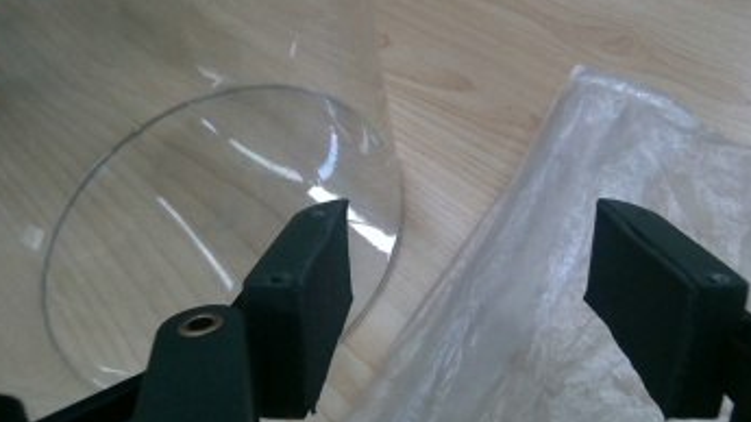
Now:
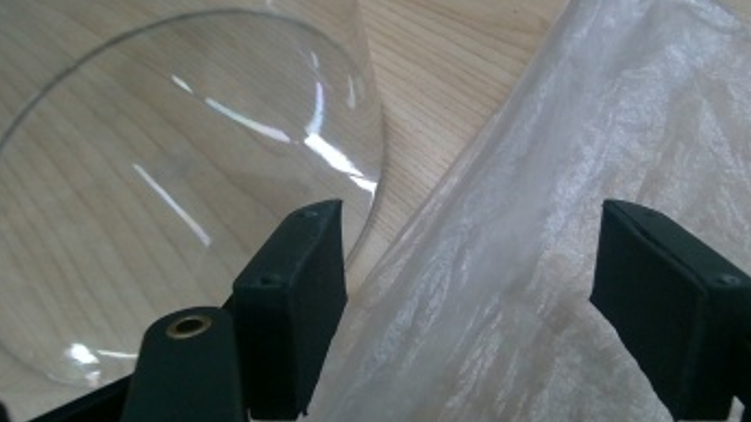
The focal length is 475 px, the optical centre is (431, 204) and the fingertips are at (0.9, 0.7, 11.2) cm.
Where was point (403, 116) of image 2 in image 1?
[415, 202]
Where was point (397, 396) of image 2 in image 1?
out of view
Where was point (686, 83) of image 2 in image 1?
[656, 176]
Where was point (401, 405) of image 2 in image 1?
out of view
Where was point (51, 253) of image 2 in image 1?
[114, 294]
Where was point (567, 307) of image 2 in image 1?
[561, 374]
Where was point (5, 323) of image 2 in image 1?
[77, 350]
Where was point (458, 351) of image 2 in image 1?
[469, 416]
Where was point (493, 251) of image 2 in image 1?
[497, 325]
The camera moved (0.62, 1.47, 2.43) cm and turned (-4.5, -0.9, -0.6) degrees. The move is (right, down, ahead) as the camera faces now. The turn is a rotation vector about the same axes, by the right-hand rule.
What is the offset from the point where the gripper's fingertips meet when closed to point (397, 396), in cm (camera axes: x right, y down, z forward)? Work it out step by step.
In image 1: out of view, so can't triangulate
Depth ≈ 12.0 cm
Right of the camera = (x - centre x) × depth / focal length = (397 - 431) × 12.0 / 475 = -0.9 cm
Down from the camera = (y - centre y) × depth / focal length = (396 - 204) × 12.0 / 475 = 4.9 cm
Offset = (right, down, depth) - fingertips = (-0.9, 4.9, 12.0) - (0.9, 0.7, 11.2) = (-1.8, 4.2, 0.8) cm
Between the fingers? no
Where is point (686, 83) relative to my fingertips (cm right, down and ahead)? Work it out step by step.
In image 1: (656, 176)
Lens distortion: small
Corrected for the turn = (656, 176) rotated by (4.5, 0.9, 0.6) degrees = (667, 140)
Shift in y = 140 - 83 = 57 px
Pixels from centre = 140 - 204 = -64 px
Depth = (focal length × move down - pixels from centre × move ahead) / shift = (475 × 1.47 - (-64) × 2.43) / 57 = (698.25 - (-155.52)) / 57 = 853.77 / 57 = 15.0 cm
Right of the camera = (x - centre x) × depth / focal length = (686 - 431) × 15.0 / 475 = 8.1 cm
Down from the camera = (y - centre y) × depth / focal length = (83 - 204) × 15.0 / 475 = -3.8 cm
Offset = (right, down, depth) - fingertips = (8.1, -3.8, 15.0) - (0.9, 0.7, 11.2) = (7.2, -4.5, 3.8) cm
Between the fingers? no
